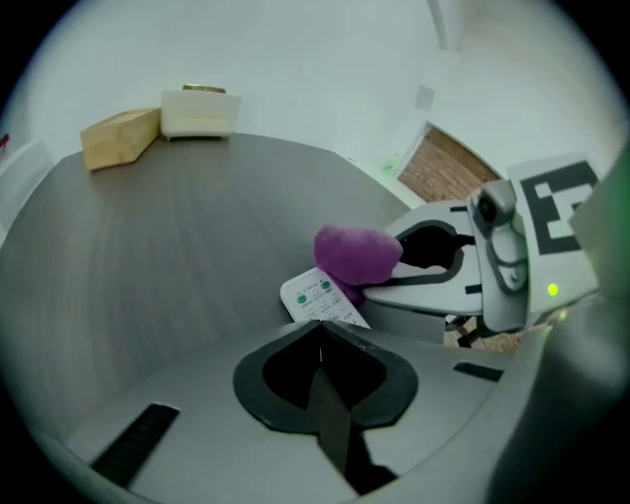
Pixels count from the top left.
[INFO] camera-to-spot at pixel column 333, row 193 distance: 341 millimeters
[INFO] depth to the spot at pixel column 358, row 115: 681 millimeters
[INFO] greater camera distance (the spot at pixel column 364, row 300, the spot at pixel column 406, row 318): the spot at pixel column 406, row 318
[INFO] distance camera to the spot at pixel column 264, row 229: 178 millimeters
